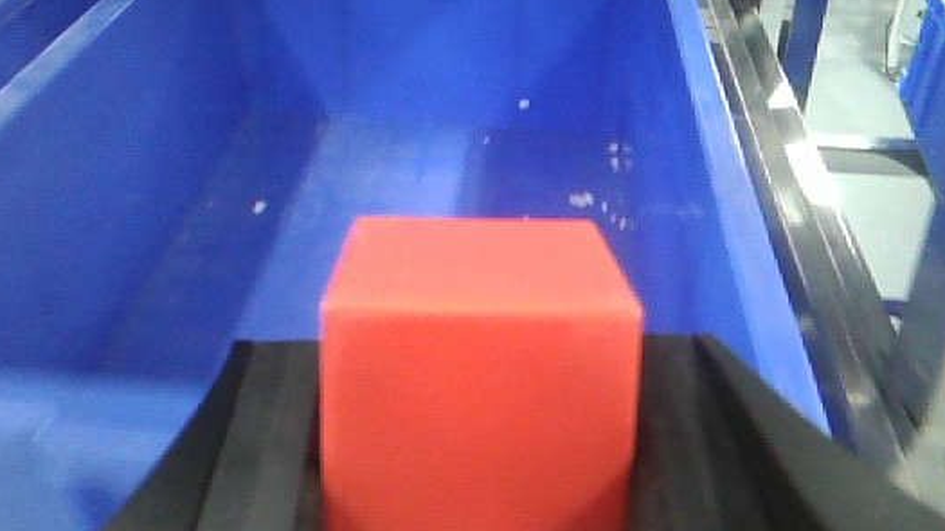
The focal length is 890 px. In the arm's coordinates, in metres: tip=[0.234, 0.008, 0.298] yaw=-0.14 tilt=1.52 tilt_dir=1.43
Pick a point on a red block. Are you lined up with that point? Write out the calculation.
Red block: at (481, 395)
Where the gripper would land if lowered vertically: (473, 379)
Gap right in the picture: about 0.000 m
Gap up in the picture: about -0.022 m
Picture right, in the arm's axes = (cos(yaw), sin(yaw)) = (cos(-0.14), sin(-0.14)) = (0.990, -0.140)
Picture up, in the arm's axes = (-sin(yaw), cos(yaw)) = (0.140, 0.990)
Move = gap right * picture right + gap up * picture up = 0.000 * (0.990, -0.140) + (-0.022) * (0.140, 0.990) = (-0.003, -0.022) m
Target = tip + move = (0.234, 0.008) + (-0.003, -0.022) = (0.231, -0.014) m
Distance to move = sqrt((-0.003)^2 + (-0.022)^2) = 0.022 m
Lined up (within 0.02 m)? 0.022 >= 0.02, so no
